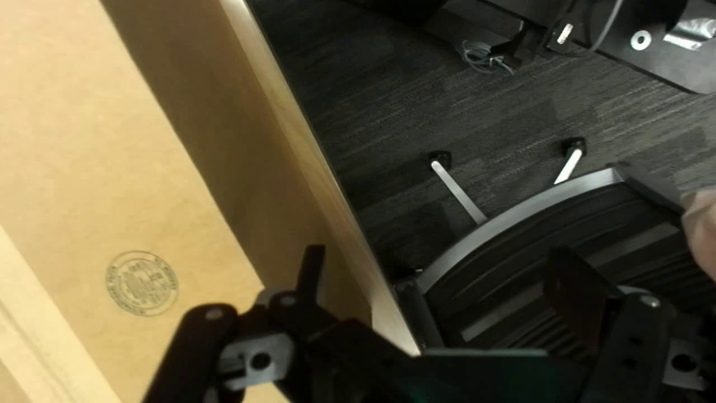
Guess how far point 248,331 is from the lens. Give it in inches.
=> 4.3 in
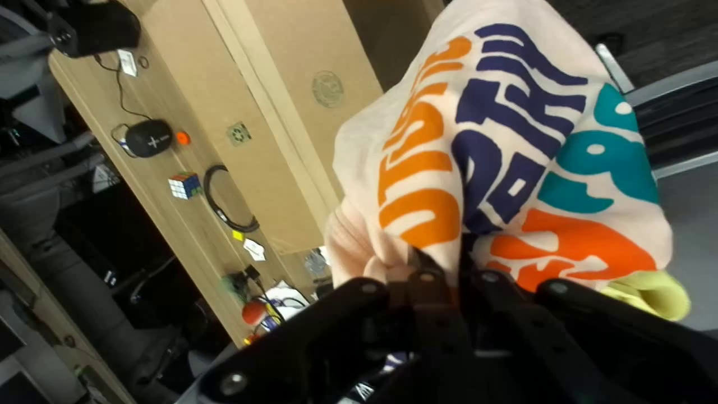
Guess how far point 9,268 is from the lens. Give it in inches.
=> 95.5 in
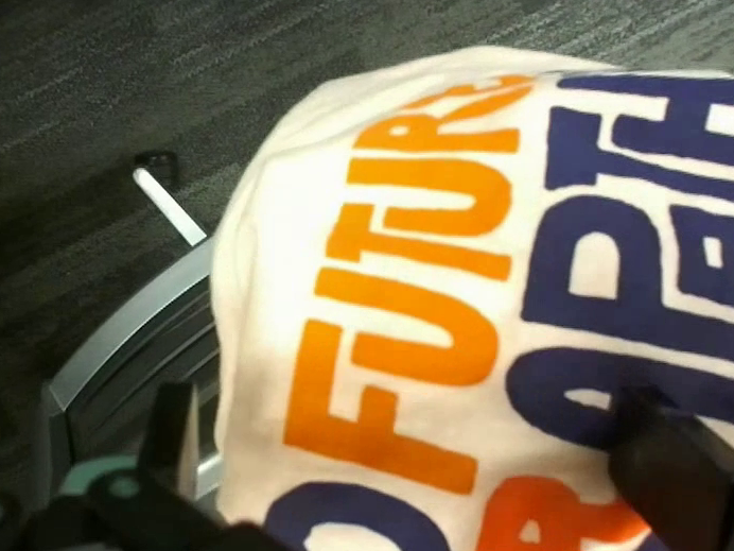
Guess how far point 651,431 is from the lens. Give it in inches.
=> 6.0 in
